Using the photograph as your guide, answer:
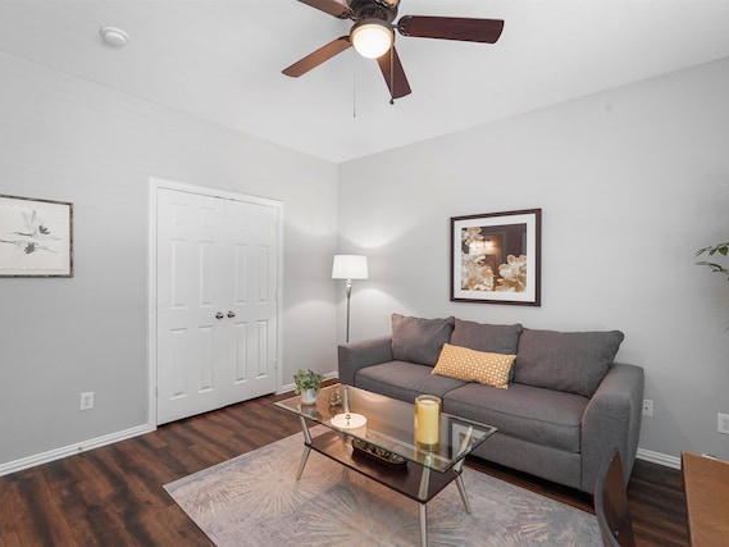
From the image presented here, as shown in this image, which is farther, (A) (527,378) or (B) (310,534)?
(A) (527,378)

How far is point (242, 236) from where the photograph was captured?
366 centimetres

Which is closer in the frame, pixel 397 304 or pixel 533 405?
pixel 533 405

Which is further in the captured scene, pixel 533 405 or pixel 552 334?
pixel 552 334

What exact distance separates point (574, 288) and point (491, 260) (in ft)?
2.30

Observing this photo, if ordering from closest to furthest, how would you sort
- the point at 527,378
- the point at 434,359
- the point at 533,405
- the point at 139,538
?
the point at 139,538
the point at 533,405
the point at 527,378
the point at 434,359

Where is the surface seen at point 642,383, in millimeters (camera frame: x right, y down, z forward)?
(1862, 738, 2484)

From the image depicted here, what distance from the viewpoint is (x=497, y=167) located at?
10.9 ft

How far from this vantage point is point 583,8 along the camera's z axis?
192 cm

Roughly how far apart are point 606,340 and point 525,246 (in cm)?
95

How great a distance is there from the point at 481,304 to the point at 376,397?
1.47m

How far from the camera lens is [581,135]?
2.89 m

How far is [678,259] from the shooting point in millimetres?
2505

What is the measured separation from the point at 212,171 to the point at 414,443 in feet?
9.58

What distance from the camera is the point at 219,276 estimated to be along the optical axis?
349 centimetres

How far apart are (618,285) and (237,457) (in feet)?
9.91

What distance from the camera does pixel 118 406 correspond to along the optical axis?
9.40 ft

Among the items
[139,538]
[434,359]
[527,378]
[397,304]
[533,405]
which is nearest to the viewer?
[139,538]

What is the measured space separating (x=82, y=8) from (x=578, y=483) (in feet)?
12.3

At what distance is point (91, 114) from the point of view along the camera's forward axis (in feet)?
8.85

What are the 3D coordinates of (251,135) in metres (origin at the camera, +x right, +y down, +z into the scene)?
(-1.14, -1.39, 3.70)

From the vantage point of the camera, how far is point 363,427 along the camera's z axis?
203 centimetres

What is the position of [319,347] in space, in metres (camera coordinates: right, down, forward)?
(-0.54, 0.90, 4.45)
